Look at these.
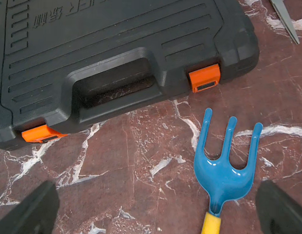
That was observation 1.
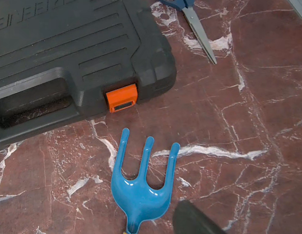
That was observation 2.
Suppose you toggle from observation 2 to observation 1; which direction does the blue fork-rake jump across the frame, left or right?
right
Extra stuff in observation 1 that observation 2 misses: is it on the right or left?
left
